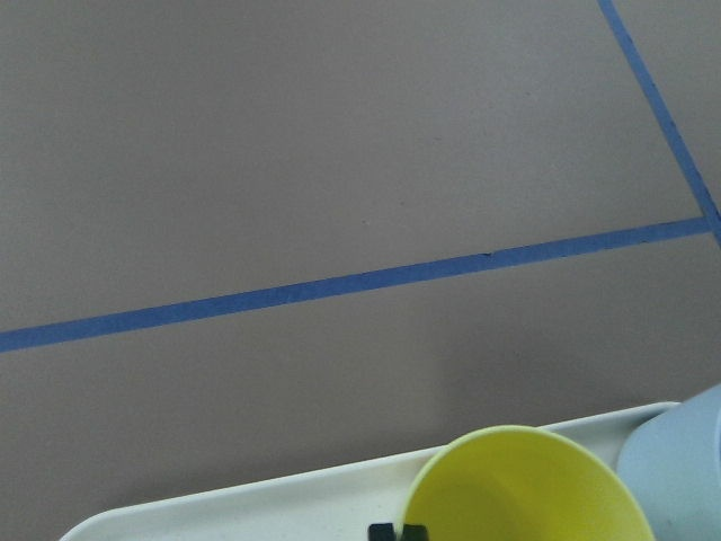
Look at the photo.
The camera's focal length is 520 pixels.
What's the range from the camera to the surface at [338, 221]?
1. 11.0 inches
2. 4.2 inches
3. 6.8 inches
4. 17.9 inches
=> 1
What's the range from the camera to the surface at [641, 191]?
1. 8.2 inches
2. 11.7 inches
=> 2
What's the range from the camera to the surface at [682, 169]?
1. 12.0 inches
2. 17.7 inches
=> 1
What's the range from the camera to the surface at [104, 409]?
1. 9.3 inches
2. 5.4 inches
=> 1
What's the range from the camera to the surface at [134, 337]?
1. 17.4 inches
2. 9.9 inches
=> 2
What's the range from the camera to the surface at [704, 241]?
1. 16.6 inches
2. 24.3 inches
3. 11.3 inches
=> 3
